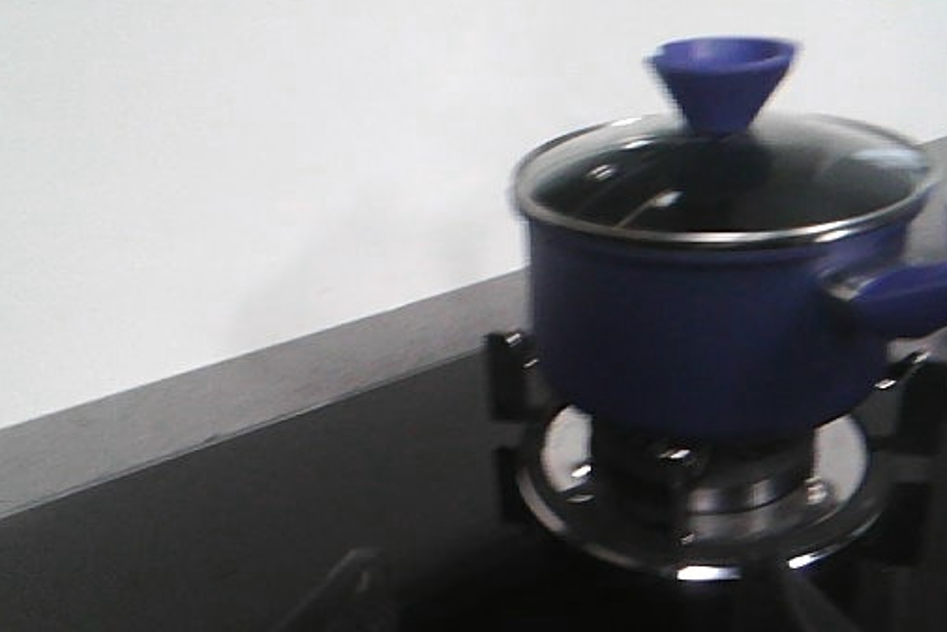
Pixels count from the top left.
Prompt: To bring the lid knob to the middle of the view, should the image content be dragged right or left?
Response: Left.

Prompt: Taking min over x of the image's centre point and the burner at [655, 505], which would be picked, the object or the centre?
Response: The centre.

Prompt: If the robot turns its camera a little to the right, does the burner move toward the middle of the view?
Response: Yes.

